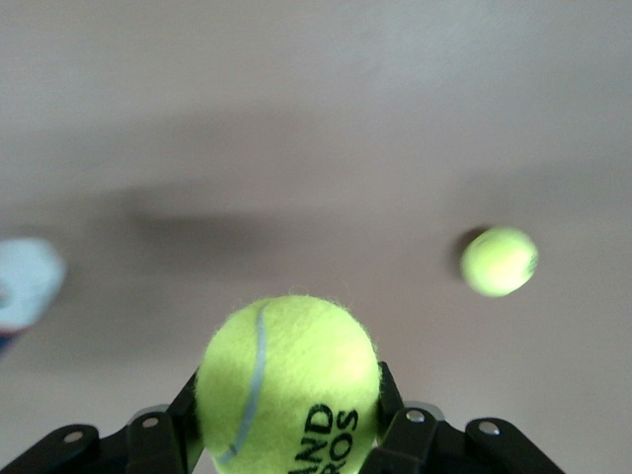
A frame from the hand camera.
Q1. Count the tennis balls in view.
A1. Two tennis balls

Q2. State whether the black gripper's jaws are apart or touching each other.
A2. Apart

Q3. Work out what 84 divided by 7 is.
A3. 84 divided by 7 is 12.

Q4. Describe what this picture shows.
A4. A black gripper is at a yellow-green tennis ball above a plain greyish surface, with another ball to the right and a blurry white and blue object at the left edge.

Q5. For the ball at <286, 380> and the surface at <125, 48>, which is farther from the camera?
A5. The surface at <125, 48>.

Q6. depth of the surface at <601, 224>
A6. 0.438 m.

